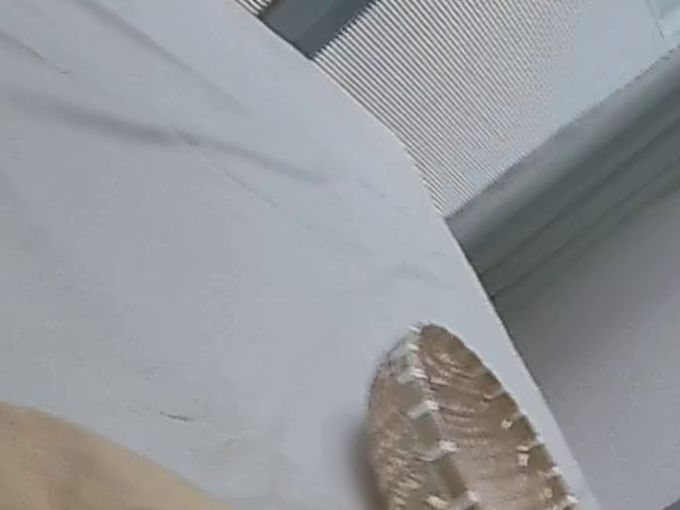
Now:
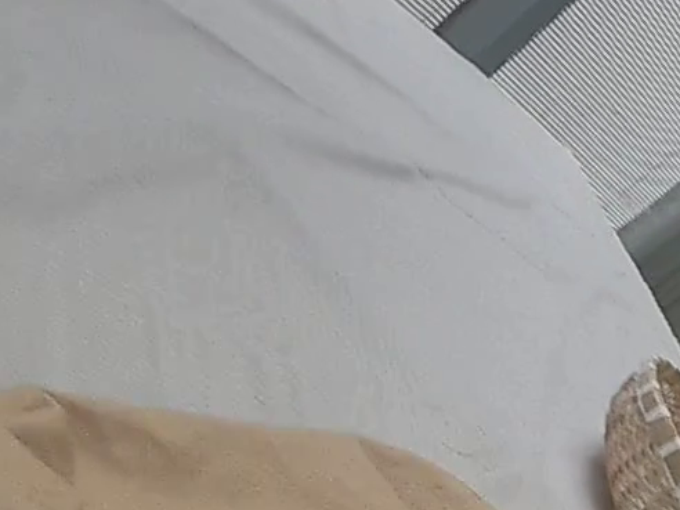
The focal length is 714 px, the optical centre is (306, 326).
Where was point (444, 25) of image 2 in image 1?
[270, 2]
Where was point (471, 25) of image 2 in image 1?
[301, 2]
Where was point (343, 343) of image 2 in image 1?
[33, 298]
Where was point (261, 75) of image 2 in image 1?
[0, 32]
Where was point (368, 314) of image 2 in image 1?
[74, 270]
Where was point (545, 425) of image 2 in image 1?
[297, 390]
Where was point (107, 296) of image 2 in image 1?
out of view
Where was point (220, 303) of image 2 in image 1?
out of view
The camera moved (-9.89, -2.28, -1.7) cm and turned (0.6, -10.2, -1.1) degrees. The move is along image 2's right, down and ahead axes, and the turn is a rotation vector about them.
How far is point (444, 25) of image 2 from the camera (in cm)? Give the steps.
Same point in image 1: (270, 2)
Lens distortion: too large to triangulate
Depth ≈ 142.2 cm
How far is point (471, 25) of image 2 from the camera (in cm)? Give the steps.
Same point in image 1: (301, 2)
Lens distortion: too large to triangulate
Depth ≈ 137.9 cm
